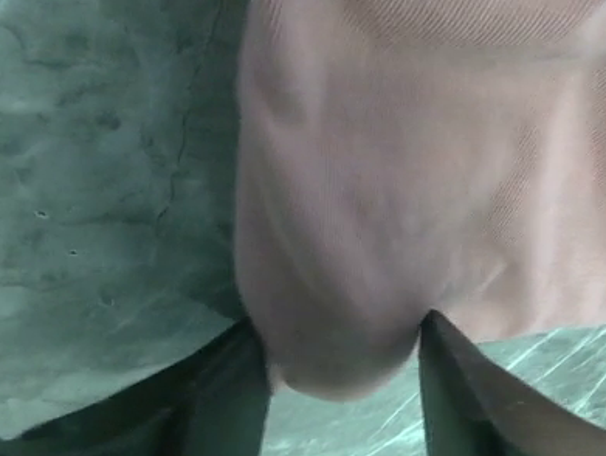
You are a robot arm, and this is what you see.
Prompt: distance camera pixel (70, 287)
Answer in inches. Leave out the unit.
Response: 4.9

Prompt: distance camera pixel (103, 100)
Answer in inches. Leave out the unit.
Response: 4.0

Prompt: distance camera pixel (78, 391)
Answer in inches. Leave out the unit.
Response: 5.7

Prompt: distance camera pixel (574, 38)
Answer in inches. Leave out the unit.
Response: 4.3

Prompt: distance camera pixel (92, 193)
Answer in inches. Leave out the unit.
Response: 4.4

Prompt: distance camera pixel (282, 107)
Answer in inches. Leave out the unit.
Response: 4.1

